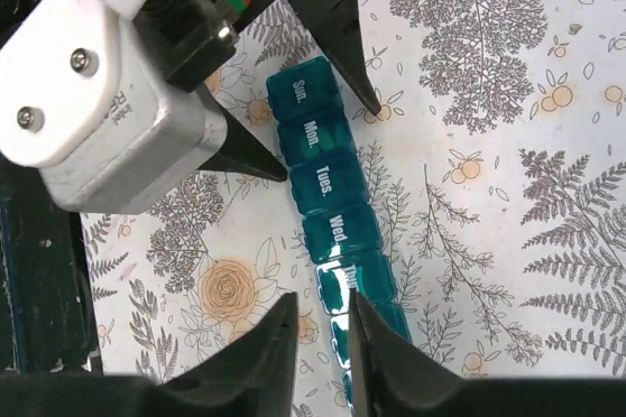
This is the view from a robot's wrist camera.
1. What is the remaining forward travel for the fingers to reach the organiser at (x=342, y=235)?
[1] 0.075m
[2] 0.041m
[1]
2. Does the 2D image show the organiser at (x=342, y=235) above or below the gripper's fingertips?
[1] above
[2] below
[1]
